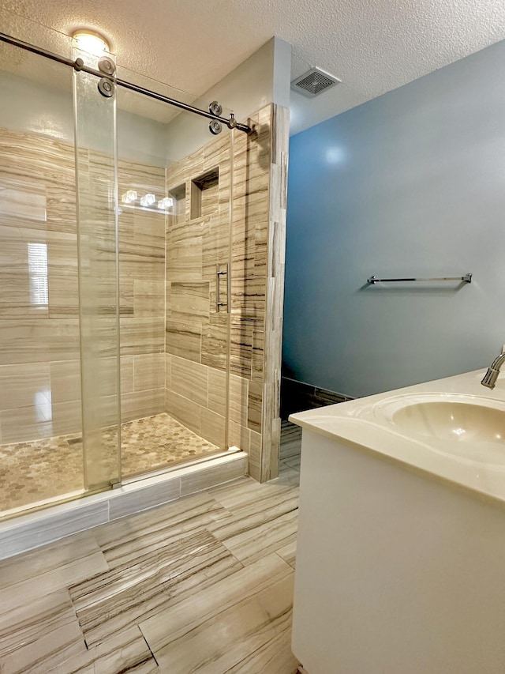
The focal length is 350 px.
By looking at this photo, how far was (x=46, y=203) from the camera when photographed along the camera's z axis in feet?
7.68

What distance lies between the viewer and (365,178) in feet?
8.17

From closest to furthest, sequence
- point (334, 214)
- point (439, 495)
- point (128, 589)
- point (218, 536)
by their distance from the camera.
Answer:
point (439, 495), point (128, 589), point (218, 536), point (334, 214)

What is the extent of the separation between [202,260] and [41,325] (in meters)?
1.18

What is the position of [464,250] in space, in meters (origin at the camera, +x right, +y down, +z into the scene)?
(1.21, -0.50, 1.99)

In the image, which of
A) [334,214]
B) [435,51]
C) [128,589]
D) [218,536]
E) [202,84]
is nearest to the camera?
[128,589]

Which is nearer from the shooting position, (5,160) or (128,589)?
(128,589)

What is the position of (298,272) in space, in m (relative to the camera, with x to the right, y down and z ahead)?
(0.41, -0.57, 3.11)

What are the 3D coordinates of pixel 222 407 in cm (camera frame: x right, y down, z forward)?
(-20, 46, 226)

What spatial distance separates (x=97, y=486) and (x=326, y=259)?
223cm

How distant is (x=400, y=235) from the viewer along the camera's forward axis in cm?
231

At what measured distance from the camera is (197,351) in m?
2.54

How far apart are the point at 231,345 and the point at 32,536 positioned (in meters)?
1.33

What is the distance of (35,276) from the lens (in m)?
2.33

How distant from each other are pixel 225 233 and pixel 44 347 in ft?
4.83

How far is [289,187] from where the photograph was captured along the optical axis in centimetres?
311

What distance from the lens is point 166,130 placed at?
2648mm

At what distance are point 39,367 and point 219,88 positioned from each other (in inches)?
86.2

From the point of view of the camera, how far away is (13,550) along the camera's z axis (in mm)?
1404

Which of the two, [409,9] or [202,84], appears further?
[202,84]

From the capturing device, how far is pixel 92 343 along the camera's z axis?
68.5 inches

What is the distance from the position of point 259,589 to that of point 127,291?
7.12 ft

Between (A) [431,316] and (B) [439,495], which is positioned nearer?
(B) [439,495]
